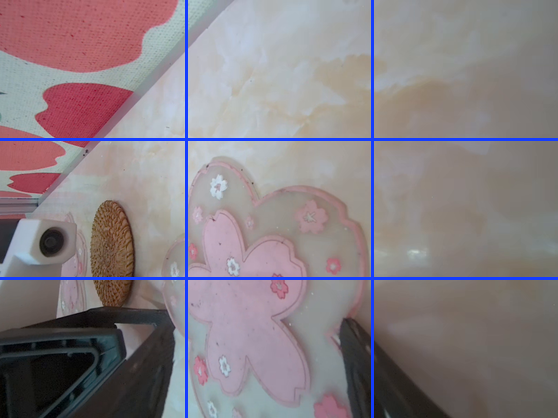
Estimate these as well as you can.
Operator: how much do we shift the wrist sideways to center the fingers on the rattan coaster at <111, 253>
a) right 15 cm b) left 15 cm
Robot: b
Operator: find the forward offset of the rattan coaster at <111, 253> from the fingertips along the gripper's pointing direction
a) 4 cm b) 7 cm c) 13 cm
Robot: c
